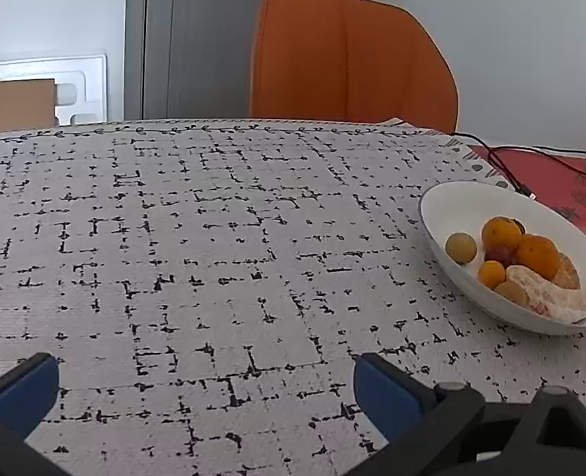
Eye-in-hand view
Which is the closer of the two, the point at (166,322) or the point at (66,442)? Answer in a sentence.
Comparing how far the point at (166,322) and the point at (66,442) are from the camera, the nearer is the point at (66,442).
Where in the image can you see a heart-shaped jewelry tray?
No heart-shaped jewelry tray in view, so I can't say.
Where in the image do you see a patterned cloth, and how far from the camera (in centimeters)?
(188,228), 36.7 cm
